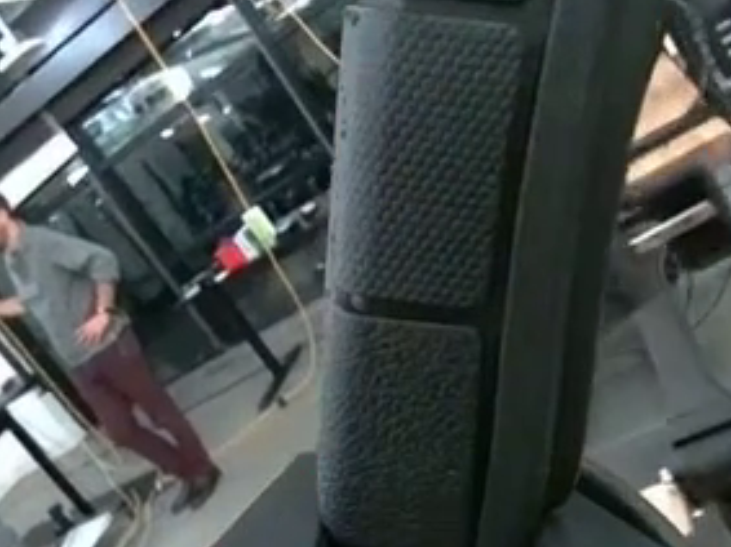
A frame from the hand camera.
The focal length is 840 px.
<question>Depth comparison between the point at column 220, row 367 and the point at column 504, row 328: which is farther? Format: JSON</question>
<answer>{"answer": "point at column 220, row 367"}</answer>
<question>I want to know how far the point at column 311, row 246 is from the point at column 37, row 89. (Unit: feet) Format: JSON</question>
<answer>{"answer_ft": 6.2}</answer>
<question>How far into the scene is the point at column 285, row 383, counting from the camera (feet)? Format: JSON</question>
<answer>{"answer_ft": 16.5}</answer>
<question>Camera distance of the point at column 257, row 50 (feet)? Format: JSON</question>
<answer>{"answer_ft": 16.2}</answer>
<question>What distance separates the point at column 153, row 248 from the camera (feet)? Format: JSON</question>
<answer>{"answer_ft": 16.8}</answer>
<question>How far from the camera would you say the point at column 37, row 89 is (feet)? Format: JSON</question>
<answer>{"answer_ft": 16.4}</answer>
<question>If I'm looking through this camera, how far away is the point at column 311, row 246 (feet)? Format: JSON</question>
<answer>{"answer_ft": 16.0}</answer>
